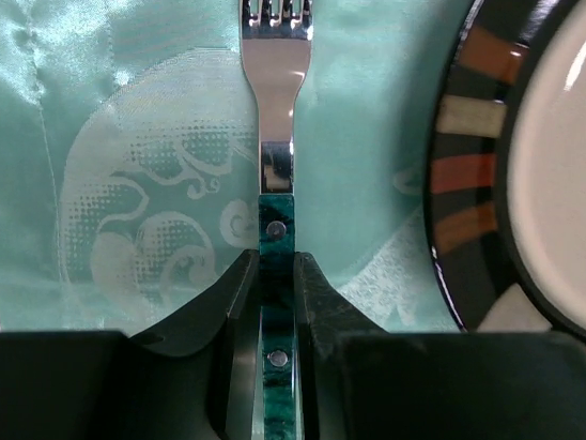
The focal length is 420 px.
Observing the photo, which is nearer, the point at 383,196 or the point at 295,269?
the point at 295,269

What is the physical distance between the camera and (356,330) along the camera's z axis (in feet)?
0.26

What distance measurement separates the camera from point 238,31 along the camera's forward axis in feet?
0.45

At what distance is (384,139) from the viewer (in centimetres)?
15.0

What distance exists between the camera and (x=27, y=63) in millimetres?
140

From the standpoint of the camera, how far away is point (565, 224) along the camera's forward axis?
15.2 centimetres

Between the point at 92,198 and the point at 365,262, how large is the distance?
0.347 ft

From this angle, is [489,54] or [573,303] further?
[573,303]

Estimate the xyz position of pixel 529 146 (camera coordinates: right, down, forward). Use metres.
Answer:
(0.082, -0.026, 0.143)

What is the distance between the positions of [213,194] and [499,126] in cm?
10.1

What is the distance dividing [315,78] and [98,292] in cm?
11.7

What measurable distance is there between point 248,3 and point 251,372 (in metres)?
0.11

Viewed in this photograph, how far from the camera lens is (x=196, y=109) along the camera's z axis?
0.478ft

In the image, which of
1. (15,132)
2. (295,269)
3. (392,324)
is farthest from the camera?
(392,324)

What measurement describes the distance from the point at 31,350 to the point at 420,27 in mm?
145

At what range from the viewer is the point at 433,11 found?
0.14 metres

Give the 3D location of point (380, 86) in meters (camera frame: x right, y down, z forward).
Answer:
(0.030, -0.046, 0.144)

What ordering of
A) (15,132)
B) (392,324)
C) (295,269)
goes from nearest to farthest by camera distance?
(295,269)
(15,132)
(392,324)

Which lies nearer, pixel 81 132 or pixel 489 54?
pixel 489 54

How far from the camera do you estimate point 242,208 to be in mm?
157

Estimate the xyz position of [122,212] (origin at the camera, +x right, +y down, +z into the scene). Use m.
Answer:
(-0.064, -0.003, 0.156)

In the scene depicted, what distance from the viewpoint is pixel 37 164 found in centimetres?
15.0

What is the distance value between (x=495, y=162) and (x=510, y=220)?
0.077 feet
